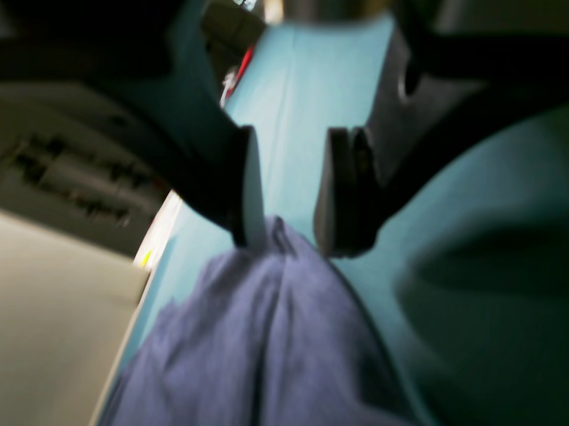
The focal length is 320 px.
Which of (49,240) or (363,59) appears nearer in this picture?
(363,59)

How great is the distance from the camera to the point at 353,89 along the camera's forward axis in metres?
0.21

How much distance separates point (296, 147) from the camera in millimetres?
265

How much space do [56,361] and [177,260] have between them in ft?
1.03

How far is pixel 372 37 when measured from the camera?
225 millimetres

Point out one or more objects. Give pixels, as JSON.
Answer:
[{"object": "shirt", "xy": [259, 344]}]

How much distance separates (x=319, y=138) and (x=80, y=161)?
1.81 m

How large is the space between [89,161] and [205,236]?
1.59 meters

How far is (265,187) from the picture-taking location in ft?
0.96

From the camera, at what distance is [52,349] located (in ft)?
1.98

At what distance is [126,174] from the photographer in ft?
5.87

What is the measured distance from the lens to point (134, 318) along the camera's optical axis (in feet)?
2.27

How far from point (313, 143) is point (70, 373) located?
2.128 feet

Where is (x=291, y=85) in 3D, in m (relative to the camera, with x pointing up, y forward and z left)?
(0.148, 0.370, -0.008)

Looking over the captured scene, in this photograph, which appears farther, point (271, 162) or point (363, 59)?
point (271, 162)

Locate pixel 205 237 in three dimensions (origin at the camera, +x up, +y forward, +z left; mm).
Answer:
(-32, 425, 104)

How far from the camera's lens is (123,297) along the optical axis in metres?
0.72

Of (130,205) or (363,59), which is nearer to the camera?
(363,59)
